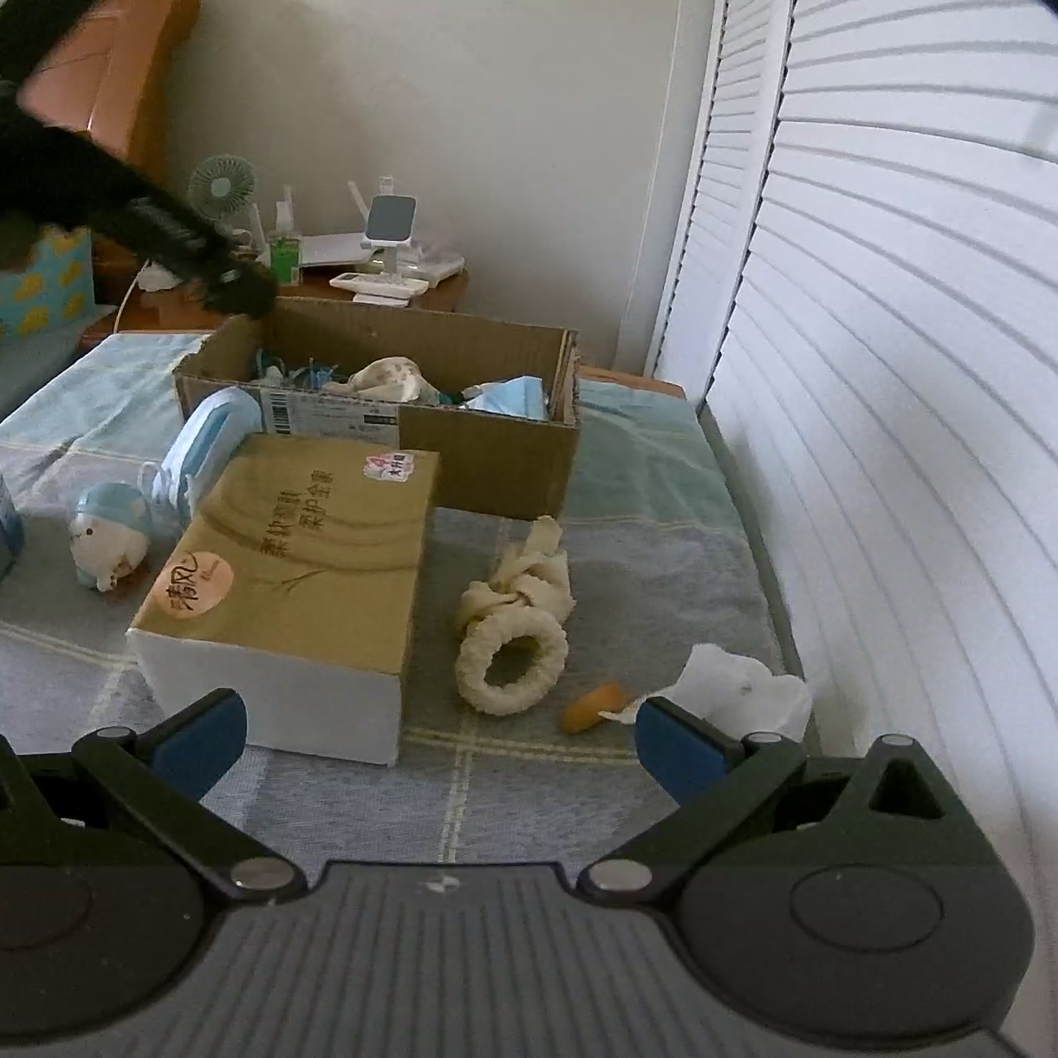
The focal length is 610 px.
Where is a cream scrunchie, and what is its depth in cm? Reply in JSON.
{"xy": [474, 680], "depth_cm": 23.3}
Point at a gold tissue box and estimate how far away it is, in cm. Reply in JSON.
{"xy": [302, 569], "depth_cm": 21.0}
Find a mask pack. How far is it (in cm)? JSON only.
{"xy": [212, 443], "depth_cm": 26.1}
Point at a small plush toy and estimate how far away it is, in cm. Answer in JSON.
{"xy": [111, 540], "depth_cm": 26.1}
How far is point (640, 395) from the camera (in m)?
0.467
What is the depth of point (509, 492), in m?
0.323
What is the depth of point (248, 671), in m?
0.190
